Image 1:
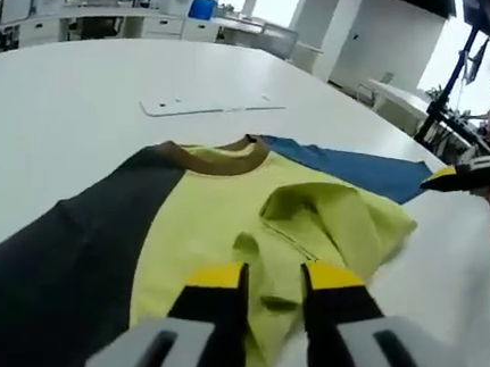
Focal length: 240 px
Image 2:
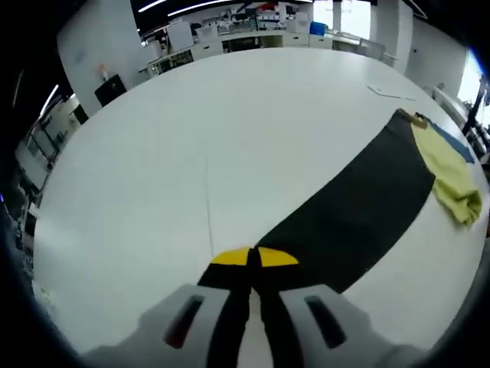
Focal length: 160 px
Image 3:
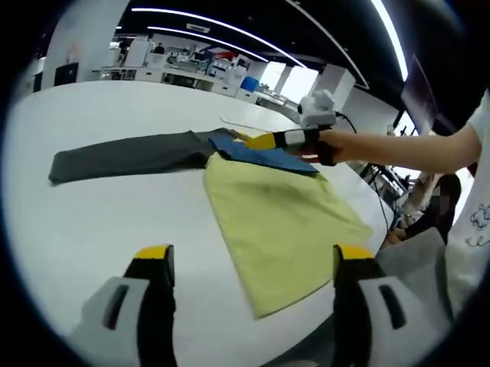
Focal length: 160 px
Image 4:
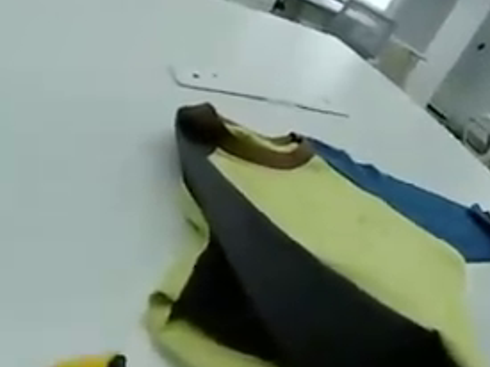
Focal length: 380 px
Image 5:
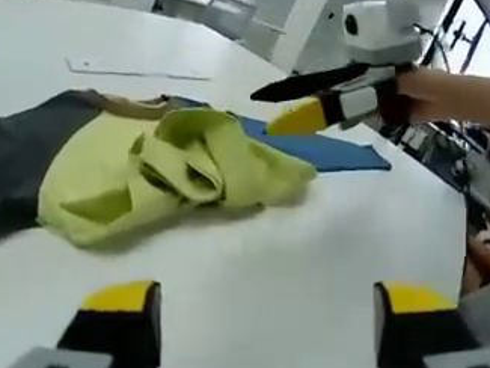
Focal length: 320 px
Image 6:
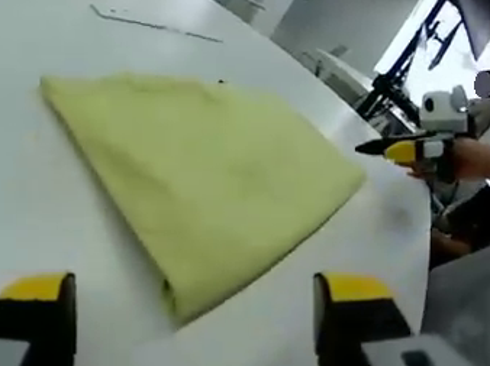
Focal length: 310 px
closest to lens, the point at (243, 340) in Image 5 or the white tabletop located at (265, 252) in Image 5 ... point at (243, 340) in Image 5
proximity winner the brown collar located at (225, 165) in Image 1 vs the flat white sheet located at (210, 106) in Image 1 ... brown collar
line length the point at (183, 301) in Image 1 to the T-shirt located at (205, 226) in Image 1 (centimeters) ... 11
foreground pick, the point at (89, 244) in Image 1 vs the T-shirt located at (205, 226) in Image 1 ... point at (89, 244) in Image 1
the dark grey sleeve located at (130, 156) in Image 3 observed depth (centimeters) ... 21
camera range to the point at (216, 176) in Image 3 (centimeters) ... 27
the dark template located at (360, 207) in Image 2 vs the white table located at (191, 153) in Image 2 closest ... dark template
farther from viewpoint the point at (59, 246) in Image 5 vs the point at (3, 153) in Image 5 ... point at (3, 153) in Image 5
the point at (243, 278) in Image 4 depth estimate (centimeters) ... 20
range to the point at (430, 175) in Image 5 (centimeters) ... 73
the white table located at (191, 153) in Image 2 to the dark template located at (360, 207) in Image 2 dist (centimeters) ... 23
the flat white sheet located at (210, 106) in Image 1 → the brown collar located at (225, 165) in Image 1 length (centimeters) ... 17
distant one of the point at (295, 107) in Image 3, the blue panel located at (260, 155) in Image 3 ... point at (295, 107) in Image 3
